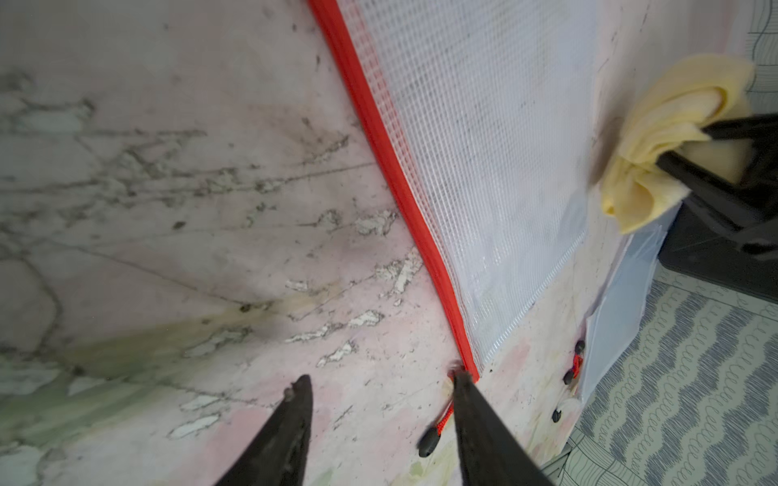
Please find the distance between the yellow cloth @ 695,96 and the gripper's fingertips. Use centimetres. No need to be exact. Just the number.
23

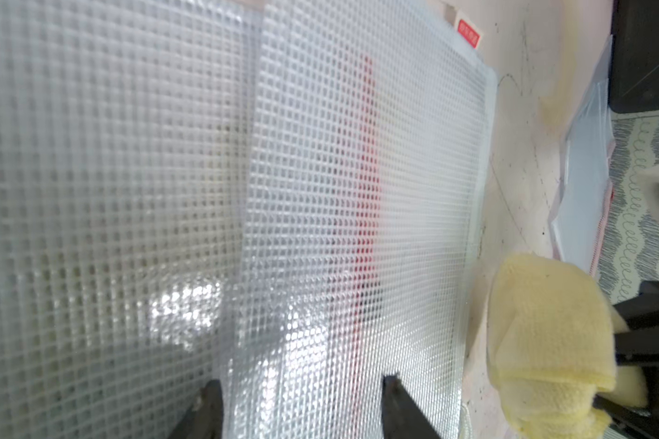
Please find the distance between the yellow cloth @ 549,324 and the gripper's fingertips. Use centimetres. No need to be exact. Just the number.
13

